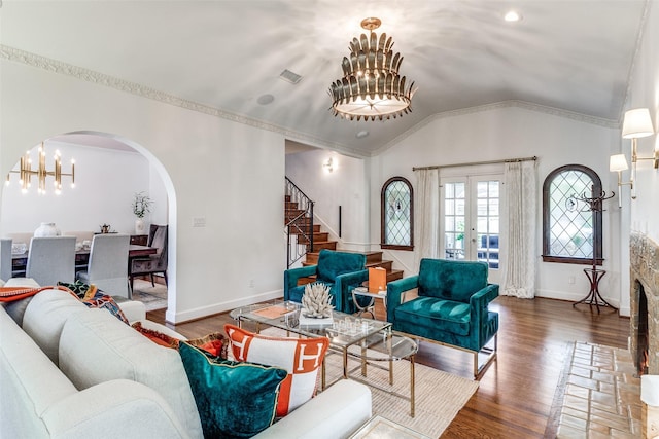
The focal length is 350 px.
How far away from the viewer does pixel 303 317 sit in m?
2.92

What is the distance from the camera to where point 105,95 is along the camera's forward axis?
3824 mm

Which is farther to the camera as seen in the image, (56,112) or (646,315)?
(56,112)

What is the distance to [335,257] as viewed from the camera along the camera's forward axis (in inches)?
189

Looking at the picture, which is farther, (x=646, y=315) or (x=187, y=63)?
(x=187, y=63)

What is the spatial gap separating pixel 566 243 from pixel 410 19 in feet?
15.3

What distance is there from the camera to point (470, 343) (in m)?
3.04

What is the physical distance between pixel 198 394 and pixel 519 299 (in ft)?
20.1

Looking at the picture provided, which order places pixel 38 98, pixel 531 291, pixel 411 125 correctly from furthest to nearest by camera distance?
1. pixel 411 125
2. pixel 531 291
3. pixel 38 98

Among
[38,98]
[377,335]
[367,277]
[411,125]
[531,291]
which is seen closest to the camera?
[377,335]

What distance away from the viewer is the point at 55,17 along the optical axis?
297cm

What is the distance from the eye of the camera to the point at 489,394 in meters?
2.77

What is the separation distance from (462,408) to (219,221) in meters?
3.77

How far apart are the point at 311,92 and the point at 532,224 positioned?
441cm

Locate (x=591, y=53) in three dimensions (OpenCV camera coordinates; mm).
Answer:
(2687, -1700, 3541)

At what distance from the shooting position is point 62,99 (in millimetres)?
3521

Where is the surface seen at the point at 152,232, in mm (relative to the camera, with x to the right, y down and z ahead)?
(-3689, 280, 7215)

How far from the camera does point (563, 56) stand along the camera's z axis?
12.4ft

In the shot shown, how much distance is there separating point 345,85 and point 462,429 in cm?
291

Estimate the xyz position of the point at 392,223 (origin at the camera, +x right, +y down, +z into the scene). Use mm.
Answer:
(1428, 93, 7789)

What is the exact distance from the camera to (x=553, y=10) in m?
2.99

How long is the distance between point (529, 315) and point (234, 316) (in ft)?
13.8

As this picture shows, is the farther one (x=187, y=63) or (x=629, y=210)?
(x=629, y=210)
